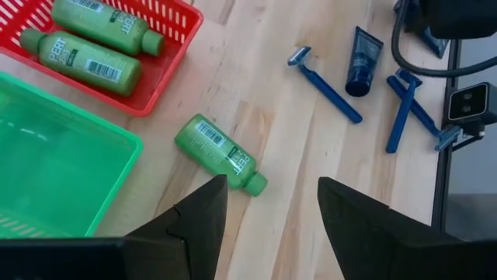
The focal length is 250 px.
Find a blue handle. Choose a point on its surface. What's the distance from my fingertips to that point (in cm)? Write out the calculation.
Where the fingertips would meet: pixel (274, 186), depth: about 11.0 cm
Blue handle: pixel (311, 75), depth: about 29.9 cm
Forward = object depth - fingertip depth = 29.9 - 11.0 = 18.9 cm
Right of the fingertips: about 6.3 cm
Down from the fingertips: about -9.9 cm
Straight-line distance = sqrt(forward^2 + right^2 + down^2) = sqrt(18.9^2 + 6.3^2 + (-9.9)^2) = 22.2 cm
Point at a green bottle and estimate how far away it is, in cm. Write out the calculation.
Pixel: (203, 141)
Edges: (185, 127), (263, 189)
Apparent size = sqrt((263 - 185)^2 + (189 - 127)^2) = 100 px
Real size: about 9.6 cm
Distance from the camera = focal length * real size / apparent size = 250 * 9.6 / 100 = 24.0 cm
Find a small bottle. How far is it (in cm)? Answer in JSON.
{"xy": [92, 19], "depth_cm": 22.9}
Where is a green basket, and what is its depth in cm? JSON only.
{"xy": [70, 155], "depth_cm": 23.0}
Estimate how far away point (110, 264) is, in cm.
3.6
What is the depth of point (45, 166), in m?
0.224
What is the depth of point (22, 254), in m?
0.035
